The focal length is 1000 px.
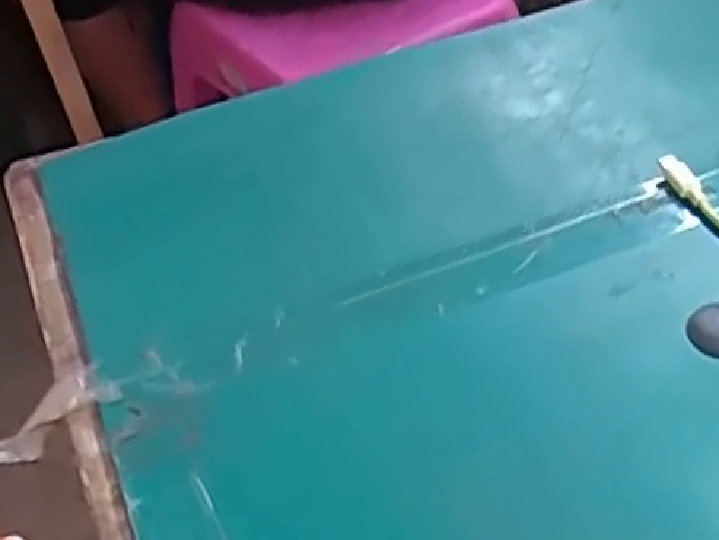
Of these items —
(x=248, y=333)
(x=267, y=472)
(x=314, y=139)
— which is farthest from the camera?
(x=314, y=139)

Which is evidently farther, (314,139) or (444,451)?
(314,139)

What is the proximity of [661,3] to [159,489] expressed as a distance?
14.47 inches

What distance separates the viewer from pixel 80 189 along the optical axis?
1.475ft

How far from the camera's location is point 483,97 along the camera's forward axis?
482mm

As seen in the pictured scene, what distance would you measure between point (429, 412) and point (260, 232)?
0.341ft

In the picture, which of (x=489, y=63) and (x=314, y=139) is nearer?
(x=314, y=139)

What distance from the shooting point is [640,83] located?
48.7 centimetres

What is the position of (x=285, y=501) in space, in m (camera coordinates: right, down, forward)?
(-0.026, 0.080, 0.348)

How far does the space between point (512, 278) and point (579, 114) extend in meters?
0.120

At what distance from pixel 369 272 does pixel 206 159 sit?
8.7 cm

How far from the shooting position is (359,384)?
369 millimetres

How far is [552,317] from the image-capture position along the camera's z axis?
38.4 centimetres

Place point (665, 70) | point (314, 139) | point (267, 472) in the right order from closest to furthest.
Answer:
point (267, 472) → point (314, 139) → point (665, 70)

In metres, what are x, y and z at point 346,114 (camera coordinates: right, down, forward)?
(-0.006, -0.071, 0.464)

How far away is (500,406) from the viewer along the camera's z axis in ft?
1.197

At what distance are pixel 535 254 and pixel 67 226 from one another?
20.0 centimetres

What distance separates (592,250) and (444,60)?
144mm

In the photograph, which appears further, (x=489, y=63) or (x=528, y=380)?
(x=489, y=63)

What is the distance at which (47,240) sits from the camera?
437 mm

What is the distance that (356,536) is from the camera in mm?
348

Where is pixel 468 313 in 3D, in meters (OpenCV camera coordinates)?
(0.043, 0.017, 0.388)

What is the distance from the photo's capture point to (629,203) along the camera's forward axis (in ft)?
1.394
